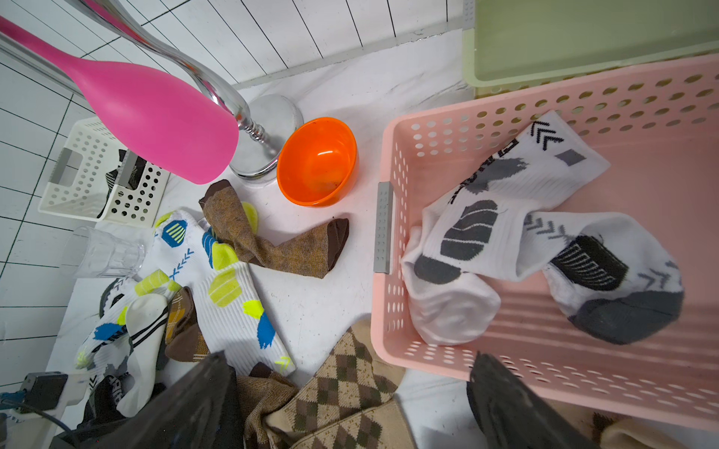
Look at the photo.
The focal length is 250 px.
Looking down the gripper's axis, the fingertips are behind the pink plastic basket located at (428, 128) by eight inches.
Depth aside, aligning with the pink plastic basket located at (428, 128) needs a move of three inches to the right and two inches up.
